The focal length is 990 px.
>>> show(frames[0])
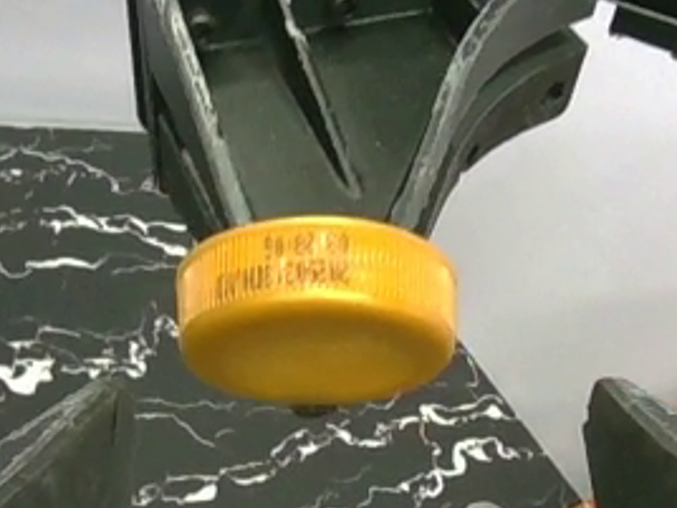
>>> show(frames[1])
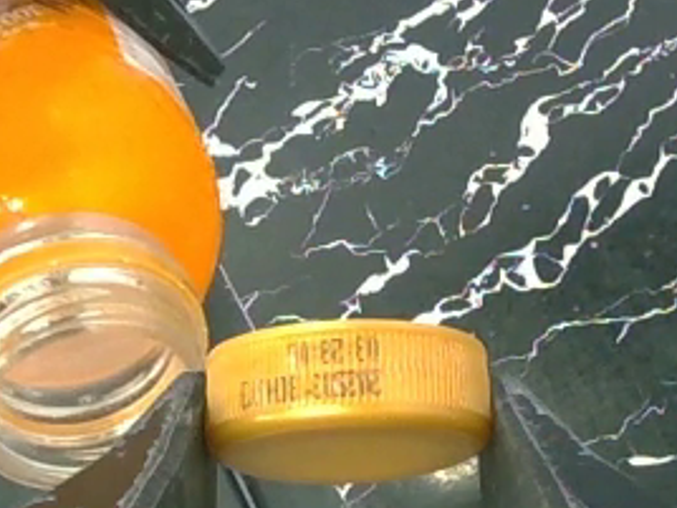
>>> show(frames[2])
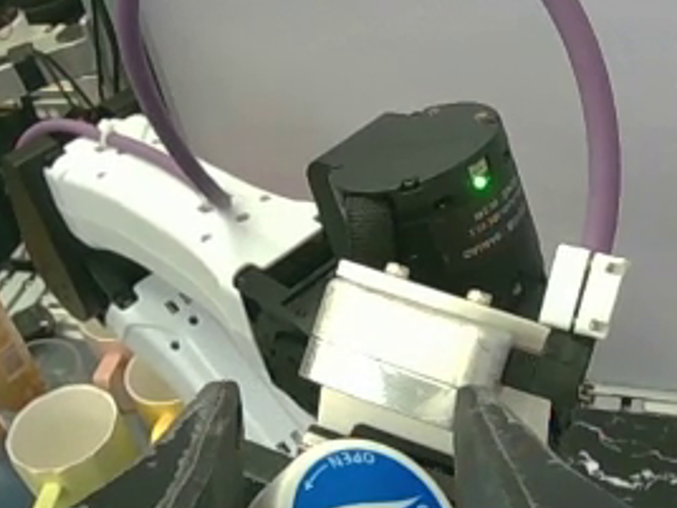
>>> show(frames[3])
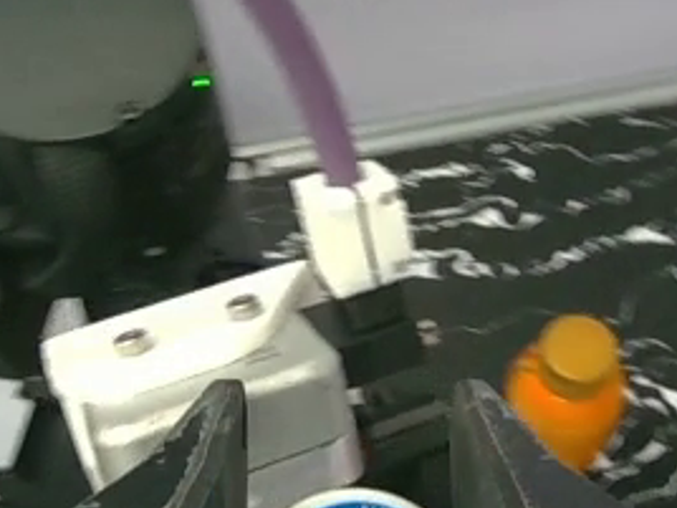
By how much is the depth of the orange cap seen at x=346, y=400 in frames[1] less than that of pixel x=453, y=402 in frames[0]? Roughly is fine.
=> 27 inches.
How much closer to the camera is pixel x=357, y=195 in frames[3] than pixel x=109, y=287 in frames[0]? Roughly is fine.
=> 21 inches.
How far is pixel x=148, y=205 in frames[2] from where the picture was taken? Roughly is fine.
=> 19 inches.
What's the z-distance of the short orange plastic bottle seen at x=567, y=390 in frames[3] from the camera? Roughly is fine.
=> 20 inches.
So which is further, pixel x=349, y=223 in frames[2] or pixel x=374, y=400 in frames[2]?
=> Pixel x=349, y=223 in frames[2].
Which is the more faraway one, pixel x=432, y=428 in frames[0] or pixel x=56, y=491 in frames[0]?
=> Pixel x=432, y=428 in frames[0].
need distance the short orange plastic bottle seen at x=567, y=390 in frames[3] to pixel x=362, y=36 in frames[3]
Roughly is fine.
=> 13 inches.
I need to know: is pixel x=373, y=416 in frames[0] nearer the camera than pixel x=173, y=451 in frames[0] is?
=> No.
